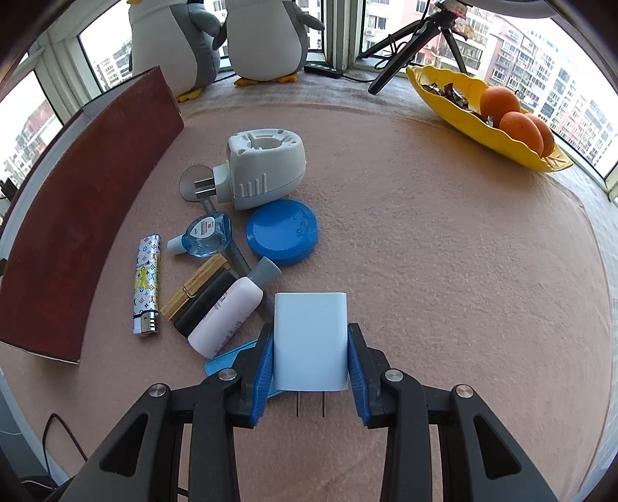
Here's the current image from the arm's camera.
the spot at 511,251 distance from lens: 16.4 cm
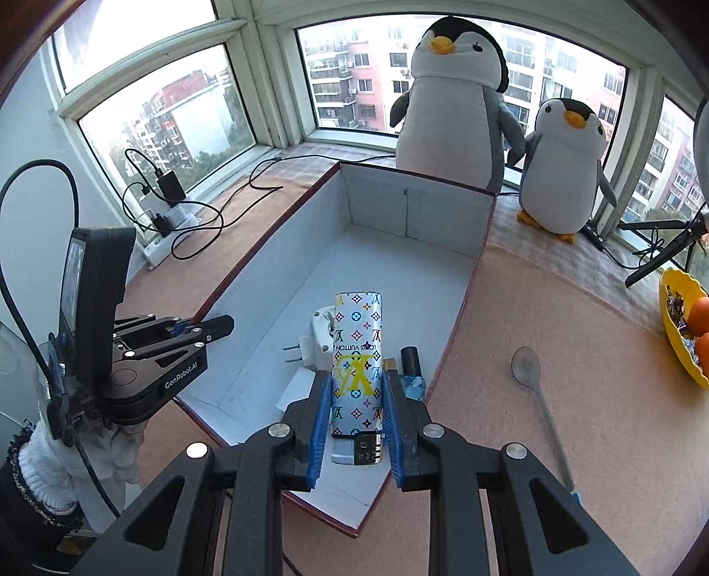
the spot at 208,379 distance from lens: 23.2 cm
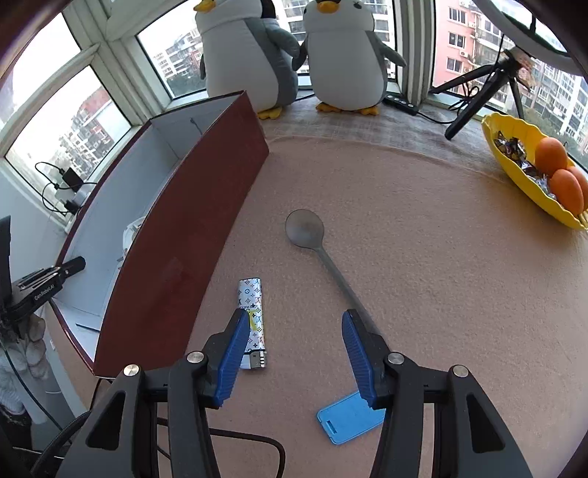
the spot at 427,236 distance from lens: 19.8 cm
